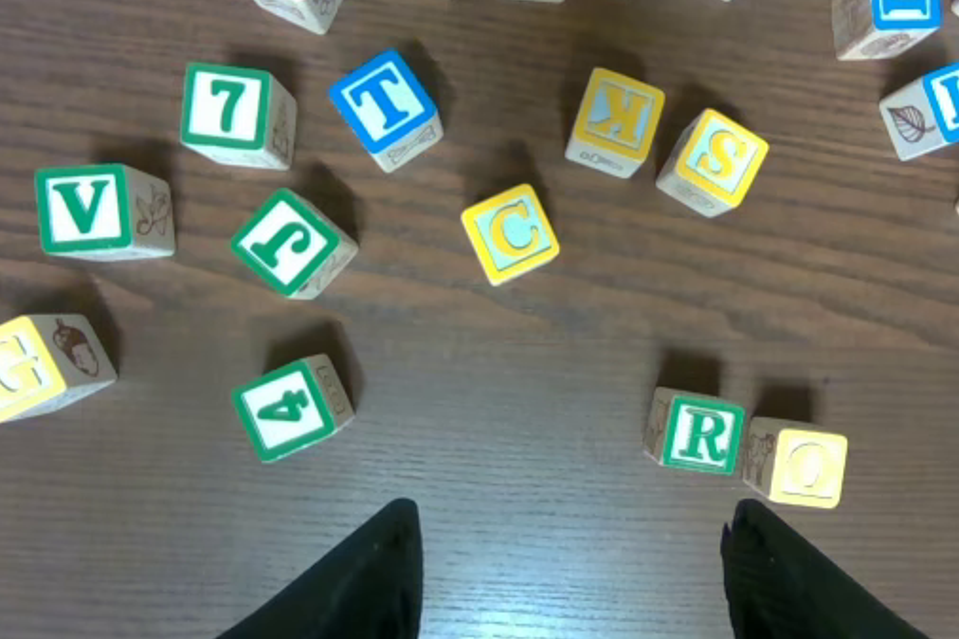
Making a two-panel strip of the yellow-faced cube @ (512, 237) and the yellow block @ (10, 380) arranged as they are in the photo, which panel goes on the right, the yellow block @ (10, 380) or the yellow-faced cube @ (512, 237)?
The yellow-faced cube
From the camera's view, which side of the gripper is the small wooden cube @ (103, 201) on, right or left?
Left
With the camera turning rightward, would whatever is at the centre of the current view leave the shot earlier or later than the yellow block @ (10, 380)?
Later
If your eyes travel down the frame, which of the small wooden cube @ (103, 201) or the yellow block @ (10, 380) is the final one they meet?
The yellow block
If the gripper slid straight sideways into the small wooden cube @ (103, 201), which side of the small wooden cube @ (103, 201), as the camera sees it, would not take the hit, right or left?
Left
